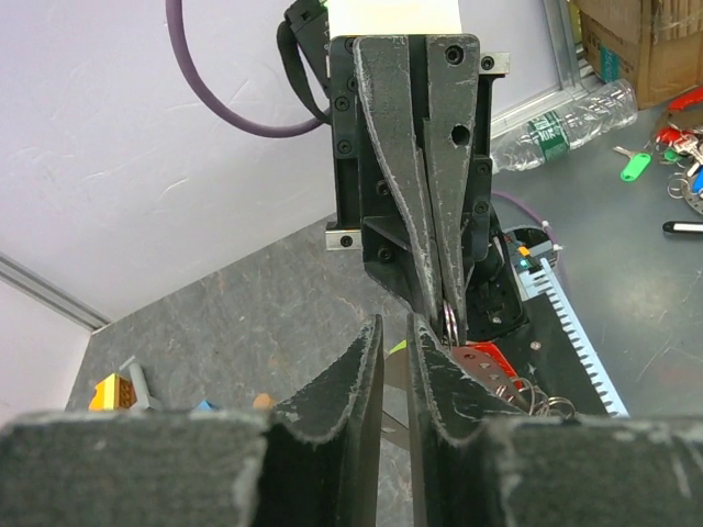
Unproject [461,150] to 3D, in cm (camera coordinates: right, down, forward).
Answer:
(4.3, -4.3, 17.9)

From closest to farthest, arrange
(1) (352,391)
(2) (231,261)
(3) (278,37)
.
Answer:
(1) (352,391) < (3) (278,37) < (2) (231,261)

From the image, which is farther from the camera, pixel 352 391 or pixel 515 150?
pixel 515 150

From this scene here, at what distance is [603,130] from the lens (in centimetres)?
62.6

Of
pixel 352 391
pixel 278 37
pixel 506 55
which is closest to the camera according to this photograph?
pixel 352 391

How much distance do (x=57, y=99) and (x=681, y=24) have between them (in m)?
0.826

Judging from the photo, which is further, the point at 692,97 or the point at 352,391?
the point at 692,97

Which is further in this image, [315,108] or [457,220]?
[315,108]

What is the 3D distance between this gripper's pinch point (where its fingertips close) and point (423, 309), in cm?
1.6

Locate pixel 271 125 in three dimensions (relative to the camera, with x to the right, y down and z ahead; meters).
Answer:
(-0.124, -0.217, 0.764)

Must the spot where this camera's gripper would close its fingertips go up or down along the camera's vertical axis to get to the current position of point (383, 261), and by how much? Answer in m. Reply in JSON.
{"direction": "up", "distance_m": 0.020}

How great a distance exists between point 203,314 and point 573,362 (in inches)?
24.08

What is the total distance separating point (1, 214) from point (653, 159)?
3.274 feet

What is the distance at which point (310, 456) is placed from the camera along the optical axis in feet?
0.139

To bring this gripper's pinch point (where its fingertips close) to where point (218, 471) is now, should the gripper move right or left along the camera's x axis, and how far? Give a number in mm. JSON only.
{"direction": "left", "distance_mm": 22}

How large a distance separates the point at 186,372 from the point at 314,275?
253 millimetres

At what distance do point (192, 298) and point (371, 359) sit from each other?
0.841m

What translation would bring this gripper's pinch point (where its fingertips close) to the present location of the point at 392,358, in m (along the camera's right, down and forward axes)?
(0.039, 0.099, 0.438)

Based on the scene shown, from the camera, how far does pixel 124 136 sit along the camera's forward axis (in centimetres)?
76.2

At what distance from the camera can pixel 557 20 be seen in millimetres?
667

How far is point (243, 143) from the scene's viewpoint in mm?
785

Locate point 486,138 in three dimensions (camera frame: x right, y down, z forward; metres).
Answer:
(0.063, -0.059, 0.218)

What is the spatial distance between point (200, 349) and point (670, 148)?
741mm

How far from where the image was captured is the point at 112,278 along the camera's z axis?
0.956m

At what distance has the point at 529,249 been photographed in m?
0.583

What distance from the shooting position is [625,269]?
19.90 inches

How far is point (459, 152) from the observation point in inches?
7.07
